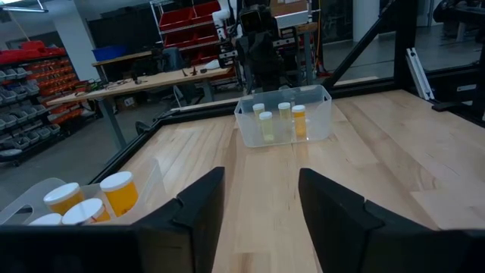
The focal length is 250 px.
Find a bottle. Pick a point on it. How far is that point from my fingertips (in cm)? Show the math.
Where the fingertips would meet: at (267, 181), depth: about 11.0 cm
Bottle: at (267, 114), depth: about 48.6 cm
Ahead = object depth - fingertip depth = 48.6 - 11.0 = 37.6 cm
Right of the fingertips: about 3.5 cm
Down from the fingertips: about -6.6 cm
Distance = sqrt(ahead^2 + right^2 + down^2) = sqrt(37.6^2 + 3.5^2 + (-6.6)^2) = 38.3 cm
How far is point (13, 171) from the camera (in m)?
3.040
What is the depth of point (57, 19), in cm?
429.9
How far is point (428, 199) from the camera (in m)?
0.310
